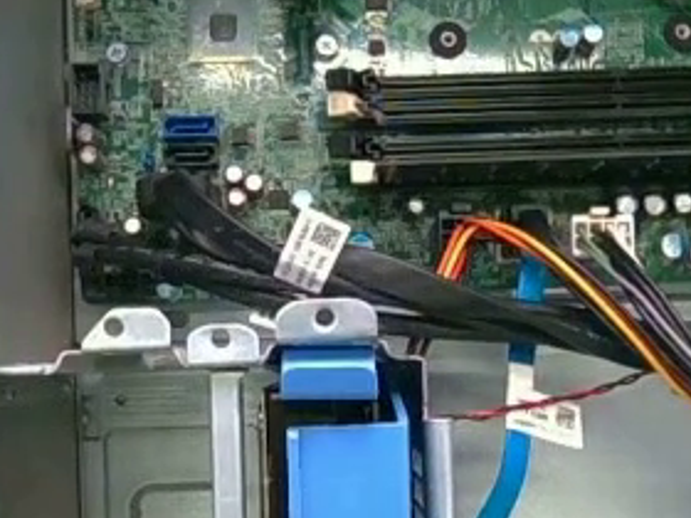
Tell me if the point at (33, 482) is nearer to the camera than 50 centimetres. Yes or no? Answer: Yes
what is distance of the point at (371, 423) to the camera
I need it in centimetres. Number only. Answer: 16.3
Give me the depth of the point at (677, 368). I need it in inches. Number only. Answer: 10.0
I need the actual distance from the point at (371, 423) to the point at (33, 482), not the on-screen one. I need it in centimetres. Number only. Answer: 13.3
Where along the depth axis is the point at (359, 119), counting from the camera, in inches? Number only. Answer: 11.9
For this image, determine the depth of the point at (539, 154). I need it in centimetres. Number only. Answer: 30.6
